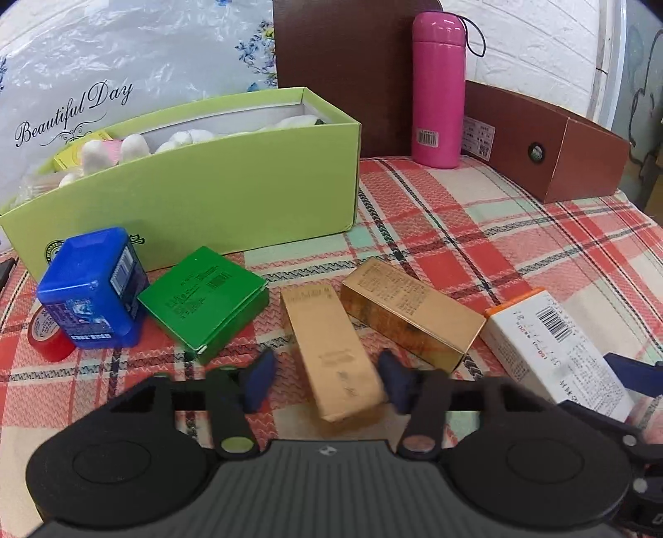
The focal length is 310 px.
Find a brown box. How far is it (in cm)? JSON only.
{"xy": [436, 327], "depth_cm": 15.3}
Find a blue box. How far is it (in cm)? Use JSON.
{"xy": [93, 282], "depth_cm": 12.4}
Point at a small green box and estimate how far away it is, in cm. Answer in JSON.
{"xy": [206, 299], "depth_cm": 16.6}
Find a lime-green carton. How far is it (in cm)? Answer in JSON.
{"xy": [254, 189], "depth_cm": 18.9}
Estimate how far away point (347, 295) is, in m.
0.179
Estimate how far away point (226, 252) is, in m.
0.220
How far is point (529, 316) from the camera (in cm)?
16.0
